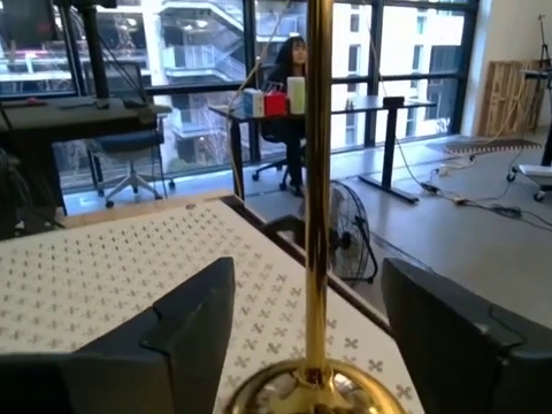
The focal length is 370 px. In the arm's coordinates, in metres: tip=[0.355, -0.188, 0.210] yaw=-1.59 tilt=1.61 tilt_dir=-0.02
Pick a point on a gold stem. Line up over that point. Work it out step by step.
Gold stem: pixel (316, 286)
Spot straight below the gripper: (316, 270)
Error right in the picture ≈ 0.000 m
Error up in the picture ≈ -0.005 m
Picture right, in the arm's axes = (cos(yaw), sin(yaw)) = (cos(-1.59), sin(-1.59)) = (-0.019, -1.000)
Picture up, in the arm's axes = (-sin(yaw), cos(yaw)) = (1.000, -0.019)
Move = error right × picture right + error up × picture up = 0.000 × (-0.019, -1.000) + (-0.005) × (1.000, -0.019) = (-0.005, 0.000) m
Target = tip + move = (0.355, -0.188) + (-0.005, 0.000) = (0.350, -0.188) m
Distance to move = √((-0.005)² + 0.000²) = 0.005 m
Lined up already (within 0.02 m)? 0.005 < 0.02, so yes
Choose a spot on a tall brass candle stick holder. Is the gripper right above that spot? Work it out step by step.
Tall brass candle stick holder: pixel (314, 384)
Spot straight below the gripper: (316, 270)
Error right in the picture ≈ 0.000 m
Error up in the picture ≈ -0.003 m
Picture right, in the arm's axes = (cos(yaw), sin(yaw)) = (cos(-1.59), sin(-1.59)) = (-0.019, -1.000)
Picture up, in the arm's axes = (-sin(yaw), cos(yaw)) = (1.000, -0.019)
Move = error right × picture right + error up × picture up = 0.000 × (-0.019, -1.000) + (-0.003) × (1.000, -0.019) = (-0.003, 0.000) m
Target = tip + move = (0.355, -0.188) + (-0.003, 0.000) = (0.352, -0.188) m
Distance to move = √((-0.003)² + 0.000²) = 0.003 m
Lined up (within 0.02 m)? 0.003 < 0.02, so yes
